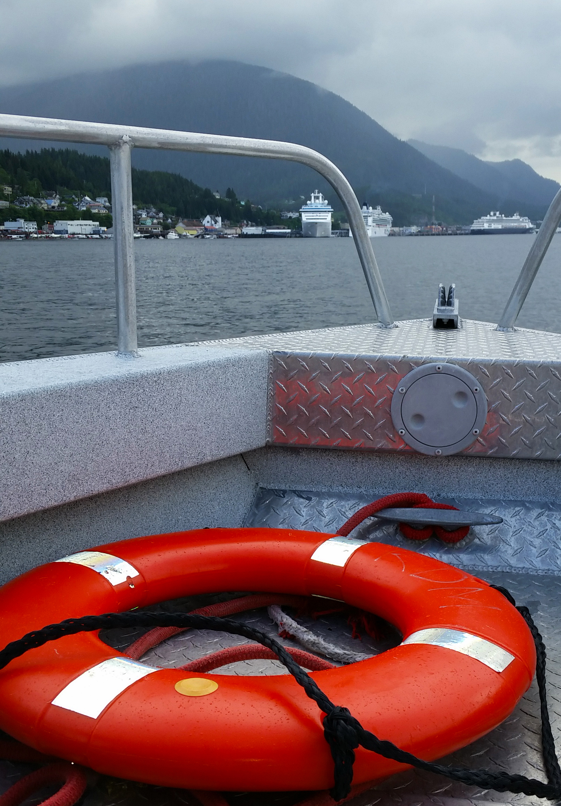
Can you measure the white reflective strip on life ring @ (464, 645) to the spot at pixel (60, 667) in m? 0.56m.
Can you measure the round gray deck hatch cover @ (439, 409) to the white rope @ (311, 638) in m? 0.55m.
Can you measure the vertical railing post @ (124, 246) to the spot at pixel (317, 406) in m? 0.52m.
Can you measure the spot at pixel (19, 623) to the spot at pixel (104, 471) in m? 0.35m.
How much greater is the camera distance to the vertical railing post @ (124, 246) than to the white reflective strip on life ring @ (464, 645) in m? 0.32m.
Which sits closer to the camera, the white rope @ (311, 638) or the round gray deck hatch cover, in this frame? The white rope.
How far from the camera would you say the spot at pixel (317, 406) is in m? 2.04m.
